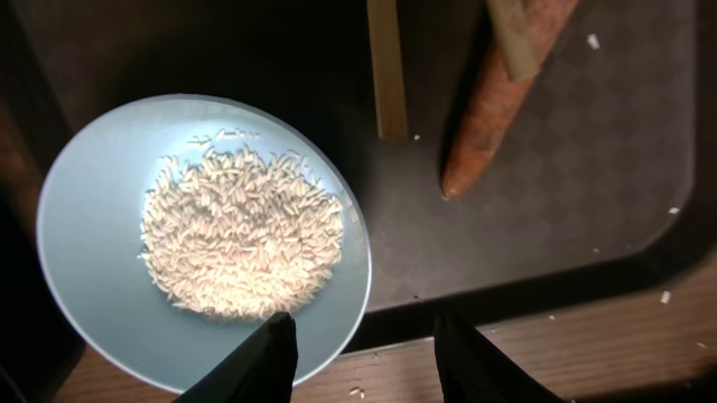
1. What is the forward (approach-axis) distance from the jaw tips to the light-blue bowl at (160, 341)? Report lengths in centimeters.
Approximately 4.2 cm
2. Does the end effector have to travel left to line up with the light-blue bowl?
Yes
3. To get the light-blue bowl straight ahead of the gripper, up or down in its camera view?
Down
